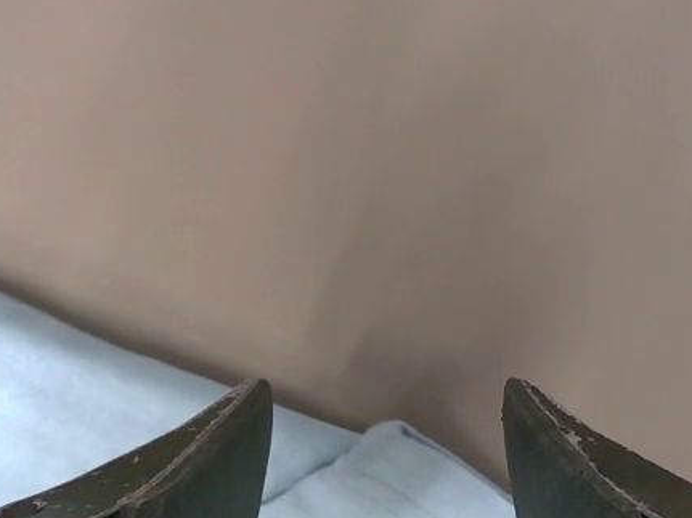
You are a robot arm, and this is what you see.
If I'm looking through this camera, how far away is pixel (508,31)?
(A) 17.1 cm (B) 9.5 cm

A

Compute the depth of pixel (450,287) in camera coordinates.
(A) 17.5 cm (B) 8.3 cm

A

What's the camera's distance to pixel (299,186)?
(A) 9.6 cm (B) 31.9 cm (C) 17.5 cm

C

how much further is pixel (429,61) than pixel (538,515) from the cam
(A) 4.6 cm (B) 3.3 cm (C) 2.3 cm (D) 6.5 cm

D

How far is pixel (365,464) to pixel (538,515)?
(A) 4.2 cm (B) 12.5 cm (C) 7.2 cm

C

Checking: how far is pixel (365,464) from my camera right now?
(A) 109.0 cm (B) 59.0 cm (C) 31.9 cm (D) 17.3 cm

D

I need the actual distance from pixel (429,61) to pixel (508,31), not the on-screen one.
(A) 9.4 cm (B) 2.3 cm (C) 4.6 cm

B

